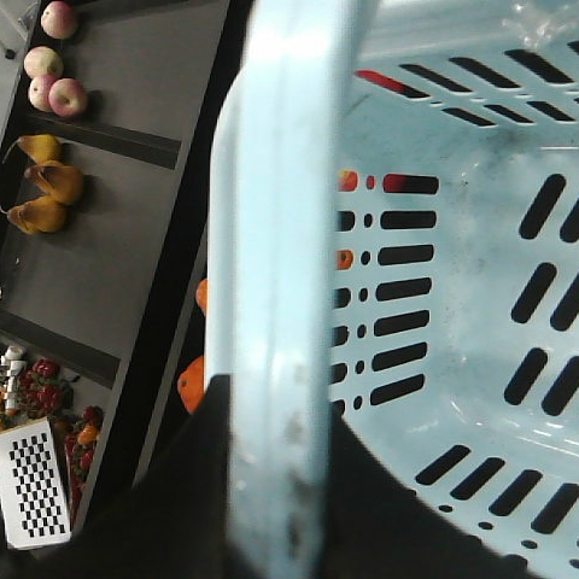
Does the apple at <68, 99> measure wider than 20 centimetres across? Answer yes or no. No
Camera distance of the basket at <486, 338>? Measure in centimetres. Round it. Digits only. 30
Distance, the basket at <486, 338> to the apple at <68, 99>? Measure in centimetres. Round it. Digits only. 110
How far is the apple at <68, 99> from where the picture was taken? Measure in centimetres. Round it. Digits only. 121
